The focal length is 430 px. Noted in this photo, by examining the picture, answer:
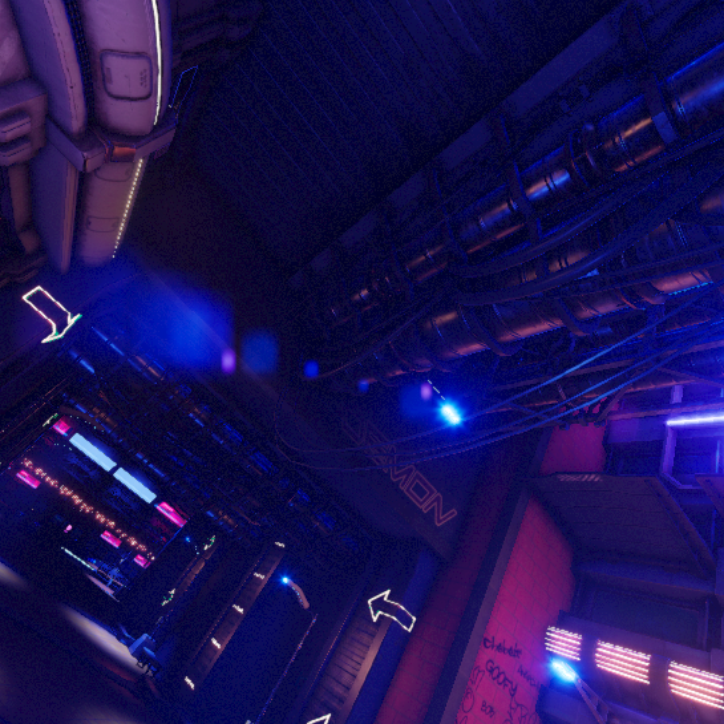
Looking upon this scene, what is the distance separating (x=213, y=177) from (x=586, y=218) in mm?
10304

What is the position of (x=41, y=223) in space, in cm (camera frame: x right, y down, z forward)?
(-647, -277, 837)

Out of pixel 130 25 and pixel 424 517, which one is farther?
pixel 424 517

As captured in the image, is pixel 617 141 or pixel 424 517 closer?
pixel 617 141

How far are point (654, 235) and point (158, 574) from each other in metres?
38.6

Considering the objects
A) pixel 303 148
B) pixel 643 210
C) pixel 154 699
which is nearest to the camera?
pixel 643 210

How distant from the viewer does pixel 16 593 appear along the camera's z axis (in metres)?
17.8

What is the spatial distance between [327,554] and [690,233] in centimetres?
1593

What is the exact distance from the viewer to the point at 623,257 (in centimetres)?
627

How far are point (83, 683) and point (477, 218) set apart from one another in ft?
61.6

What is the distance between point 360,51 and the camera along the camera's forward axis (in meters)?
8.19

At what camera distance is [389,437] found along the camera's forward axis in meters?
14.5

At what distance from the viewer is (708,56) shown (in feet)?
17.8

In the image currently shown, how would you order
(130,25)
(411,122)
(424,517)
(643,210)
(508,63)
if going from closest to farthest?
(130,25) → (643,210) → (508,63) → (411,122) → (424,517)

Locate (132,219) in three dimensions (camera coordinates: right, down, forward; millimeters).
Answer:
(-5972, -3662, 10879)

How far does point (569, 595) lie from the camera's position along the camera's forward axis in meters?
15.3

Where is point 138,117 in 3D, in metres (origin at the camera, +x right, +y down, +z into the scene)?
(-3.29, -3.58, 6.24)

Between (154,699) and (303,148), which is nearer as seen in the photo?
(303,148)

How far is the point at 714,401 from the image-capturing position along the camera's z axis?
438 inches

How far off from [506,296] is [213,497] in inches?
846

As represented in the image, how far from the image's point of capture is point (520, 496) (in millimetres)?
14621

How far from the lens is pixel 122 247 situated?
35.1 ft

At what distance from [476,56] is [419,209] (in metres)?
2.78
